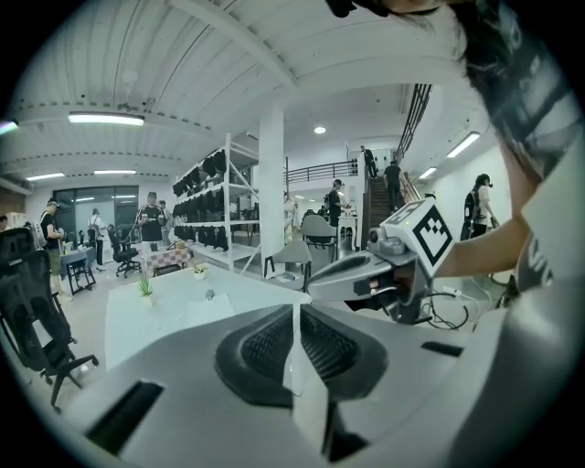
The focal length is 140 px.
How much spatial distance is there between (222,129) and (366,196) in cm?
341.8

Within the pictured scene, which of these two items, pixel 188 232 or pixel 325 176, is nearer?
pixel 188 232

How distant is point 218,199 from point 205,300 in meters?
1.174

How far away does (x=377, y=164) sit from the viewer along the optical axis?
6.463m

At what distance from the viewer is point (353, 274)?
148 millimetres

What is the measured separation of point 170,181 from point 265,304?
20.845 ft

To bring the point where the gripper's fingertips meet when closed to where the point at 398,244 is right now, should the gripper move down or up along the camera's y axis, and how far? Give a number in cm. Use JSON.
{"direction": "up", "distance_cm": 4.3}

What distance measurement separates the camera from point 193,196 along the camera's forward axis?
1.797 metres

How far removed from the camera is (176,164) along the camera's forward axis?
3359 mm

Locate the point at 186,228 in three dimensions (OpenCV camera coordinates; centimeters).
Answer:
(-183.8, -13.0, 201.7)

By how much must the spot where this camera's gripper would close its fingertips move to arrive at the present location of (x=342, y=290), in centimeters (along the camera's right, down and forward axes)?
(4.9, 1.0, 4.0)

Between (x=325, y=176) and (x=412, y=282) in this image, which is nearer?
(x=412, y=282)

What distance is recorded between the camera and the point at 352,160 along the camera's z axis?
6673 mm

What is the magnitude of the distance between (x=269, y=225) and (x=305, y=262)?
659 mm

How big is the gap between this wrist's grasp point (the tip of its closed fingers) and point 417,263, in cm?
12.6

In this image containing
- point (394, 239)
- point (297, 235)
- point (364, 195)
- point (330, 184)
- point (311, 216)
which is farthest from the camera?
point (330, 184)

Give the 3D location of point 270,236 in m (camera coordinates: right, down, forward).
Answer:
(-0.292, 0.009, 1.723)

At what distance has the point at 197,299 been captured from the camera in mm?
461

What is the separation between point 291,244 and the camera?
65.70 inches

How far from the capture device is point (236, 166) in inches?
75.31

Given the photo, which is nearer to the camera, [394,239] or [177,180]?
[394,239]

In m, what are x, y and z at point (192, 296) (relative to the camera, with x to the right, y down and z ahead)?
(-0.421, 0.256, 0.474)

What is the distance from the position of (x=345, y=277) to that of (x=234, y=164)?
2200 millimetres

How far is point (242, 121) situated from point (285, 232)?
2.308 metres

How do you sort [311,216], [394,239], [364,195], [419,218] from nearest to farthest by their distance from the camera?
[419,218] < [394,239] < [311,216] < [364,195]

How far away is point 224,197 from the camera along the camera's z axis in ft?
4.478

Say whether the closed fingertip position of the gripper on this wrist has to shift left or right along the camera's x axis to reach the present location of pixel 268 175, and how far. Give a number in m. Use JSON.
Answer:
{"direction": "left", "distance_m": 0.324}
